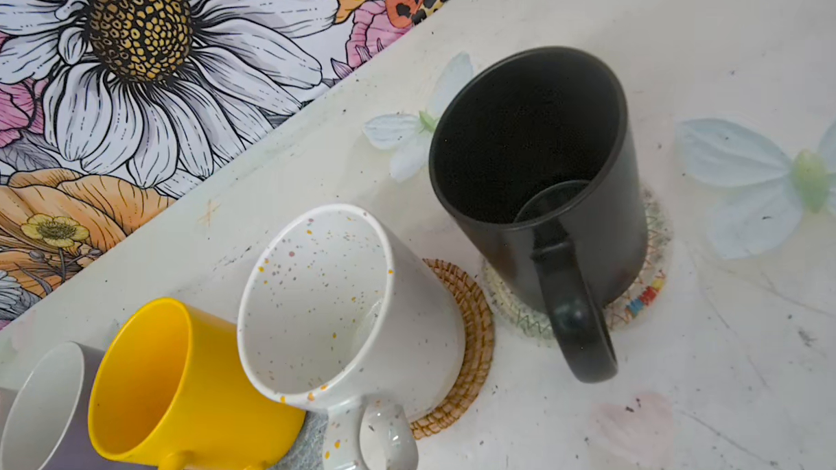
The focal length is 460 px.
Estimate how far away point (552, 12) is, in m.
0.34
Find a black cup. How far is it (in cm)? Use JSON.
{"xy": [535, 163], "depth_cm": 24.4}
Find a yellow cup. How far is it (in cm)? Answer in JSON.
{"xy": [178, 409], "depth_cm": 22.4}
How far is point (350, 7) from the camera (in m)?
0.42
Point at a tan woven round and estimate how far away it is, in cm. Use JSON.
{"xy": [480, 326], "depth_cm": 27.0}
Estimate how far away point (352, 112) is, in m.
0.42
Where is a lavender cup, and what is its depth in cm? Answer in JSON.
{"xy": [58, 464], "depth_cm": 28.1}
